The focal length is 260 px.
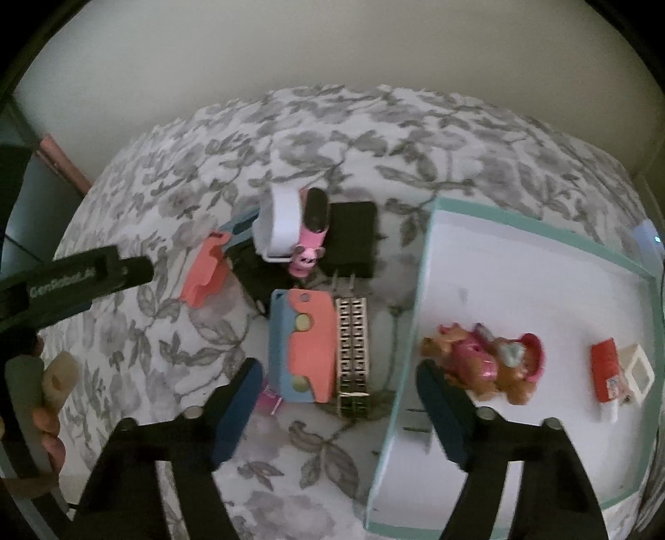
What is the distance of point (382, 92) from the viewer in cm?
29.3

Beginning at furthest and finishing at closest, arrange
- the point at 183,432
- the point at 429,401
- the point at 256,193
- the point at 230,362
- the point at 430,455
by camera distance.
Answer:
the point at 256,193 → the point at 230,362 → the point at 430,455 → the point at 429,401 → the point at 183,432

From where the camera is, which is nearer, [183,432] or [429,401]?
[183,432]

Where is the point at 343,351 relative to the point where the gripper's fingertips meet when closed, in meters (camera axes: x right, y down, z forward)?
(0.003, 0.001, 0.029)

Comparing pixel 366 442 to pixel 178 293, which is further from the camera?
pixel 178 293

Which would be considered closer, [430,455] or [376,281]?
[430,455]

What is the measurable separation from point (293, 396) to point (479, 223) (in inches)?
7.30

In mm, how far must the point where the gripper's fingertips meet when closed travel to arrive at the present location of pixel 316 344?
24

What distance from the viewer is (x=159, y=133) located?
411mm

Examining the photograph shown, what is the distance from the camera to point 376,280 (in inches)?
7.38

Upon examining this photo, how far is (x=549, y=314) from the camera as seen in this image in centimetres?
15.0

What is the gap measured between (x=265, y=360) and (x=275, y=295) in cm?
5.6

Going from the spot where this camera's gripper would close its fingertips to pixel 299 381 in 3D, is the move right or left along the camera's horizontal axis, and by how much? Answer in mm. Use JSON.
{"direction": "left", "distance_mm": 24}

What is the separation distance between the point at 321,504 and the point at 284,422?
6.8cm

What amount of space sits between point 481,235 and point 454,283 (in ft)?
0.172

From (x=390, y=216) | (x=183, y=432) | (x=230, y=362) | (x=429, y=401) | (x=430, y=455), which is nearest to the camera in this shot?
(x=183, y=432)

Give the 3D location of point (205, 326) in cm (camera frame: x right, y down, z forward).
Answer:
(-11.2, 2.9, 19.7)

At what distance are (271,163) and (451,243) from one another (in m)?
0.208

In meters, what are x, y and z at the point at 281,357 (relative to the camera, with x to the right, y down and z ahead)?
(-0.032, 0.037, 0.142)

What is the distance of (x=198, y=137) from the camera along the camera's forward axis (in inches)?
13.29

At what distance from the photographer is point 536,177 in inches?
7.50

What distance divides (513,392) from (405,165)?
0.700ft

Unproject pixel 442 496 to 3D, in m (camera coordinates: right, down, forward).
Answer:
(0.071, 0.137, 0.120)

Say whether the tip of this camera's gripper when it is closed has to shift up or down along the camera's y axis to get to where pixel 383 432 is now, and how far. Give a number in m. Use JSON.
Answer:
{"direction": "down", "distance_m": 0.055}

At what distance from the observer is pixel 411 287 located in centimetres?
18.1

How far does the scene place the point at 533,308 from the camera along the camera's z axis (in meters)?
0.155

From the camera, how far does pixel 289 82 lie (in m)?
0.355
